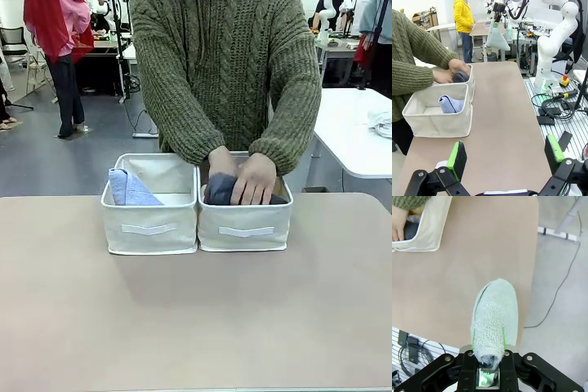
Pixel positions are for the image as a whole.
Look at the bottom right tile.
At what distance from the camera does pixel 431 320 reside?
1.666 feet

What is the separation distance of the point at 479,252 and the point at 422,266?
8.82 inches

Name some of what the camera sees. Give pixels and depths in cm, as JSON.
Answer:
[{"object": "pale mint towel", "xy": [495, 315], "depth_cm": 14.0}]

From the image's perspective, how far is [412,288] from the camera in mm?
518

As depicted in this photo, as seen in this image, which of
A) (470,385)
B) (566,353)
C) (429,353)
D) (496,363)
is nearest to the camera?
(470,385)

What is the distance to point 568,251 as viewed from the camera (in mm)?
1266

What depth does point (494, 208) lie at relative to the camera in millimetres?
464

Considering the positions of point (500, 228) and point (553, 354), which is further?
point (553, 354)

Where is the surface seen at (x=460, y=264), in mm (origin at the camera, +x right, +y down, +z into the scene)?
(-98, -100, 486)

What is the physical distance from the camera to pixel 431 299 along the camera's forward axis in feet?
1.660

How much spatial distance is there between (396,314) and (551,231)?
1403mm

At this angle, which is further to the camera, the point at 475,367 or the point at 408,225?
the point at 408,225

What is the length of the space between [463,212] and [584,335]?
148.3 cm

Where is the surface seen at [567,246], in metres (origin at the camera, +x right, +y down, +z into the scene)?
(0.761, -0.467, 1.265)

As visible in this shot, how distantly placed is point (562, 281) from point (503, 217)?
1051 mm

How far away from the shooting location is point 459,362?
10.0cm

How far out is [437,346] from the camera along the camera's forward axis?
0.667m

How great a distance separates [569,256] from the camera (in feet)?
4.151
